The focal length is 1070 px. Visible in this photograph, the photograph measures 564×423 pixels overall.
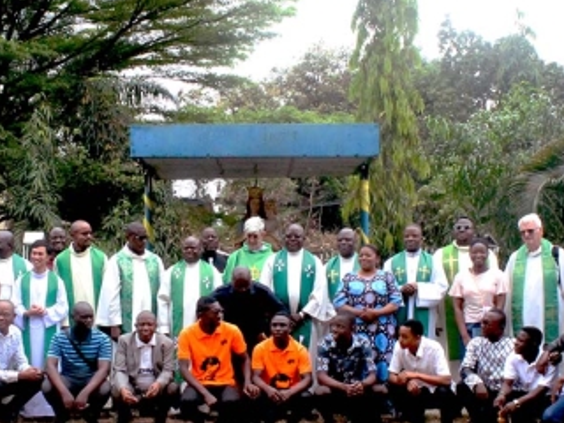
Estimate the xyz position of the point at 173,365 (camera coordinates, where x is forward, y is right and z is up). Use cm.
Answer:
(863, -88, -125)

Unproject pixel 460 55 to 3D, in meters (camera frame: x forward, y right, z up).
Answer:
(34.23, 5.63, 4.93)

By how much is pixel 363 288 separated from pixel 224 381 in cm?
143

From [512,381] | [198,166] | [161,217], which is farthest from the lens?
[161,217]

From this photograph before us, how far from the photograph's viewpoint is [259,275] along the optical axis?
957 cm

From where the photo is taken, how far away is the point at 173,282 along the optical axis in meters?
9.56

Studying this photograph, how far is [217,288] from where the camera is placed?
9209mm

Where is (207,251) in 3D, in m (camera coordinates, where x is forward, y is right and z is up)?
(10.41, -0.73, -0.39)

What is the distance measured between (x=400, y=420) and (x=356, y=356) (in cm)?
96

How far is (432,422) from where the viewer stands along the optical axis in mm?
9281

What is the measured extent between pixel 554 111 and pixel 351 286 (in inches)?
432

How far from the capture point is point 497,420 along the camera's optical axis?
8.45 m

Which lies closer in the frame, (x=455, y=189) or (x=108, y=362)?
(x=108, y=362)

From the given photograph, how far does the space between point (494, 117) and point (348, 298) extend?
33.4 ft

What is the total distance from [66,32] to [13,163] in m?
3.55

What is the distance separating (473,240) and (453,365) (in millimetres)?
1211

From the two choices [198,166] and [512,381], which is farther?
[198,166]

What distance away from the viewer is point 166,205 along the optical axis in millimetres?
16772

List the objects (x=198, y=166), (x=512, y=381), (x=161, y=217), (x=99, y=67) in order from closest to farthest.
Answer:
(x=512, y=381)
(x=198, y=166)
(x=161, y=217)
(x=99, y=67)

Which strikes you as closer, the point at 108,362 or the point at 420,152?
the point at 108,362

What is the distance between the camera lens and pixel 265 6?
731 inches

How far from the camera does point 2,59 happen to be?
17548 mm

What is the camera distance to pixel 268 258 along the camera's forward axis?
9.64m
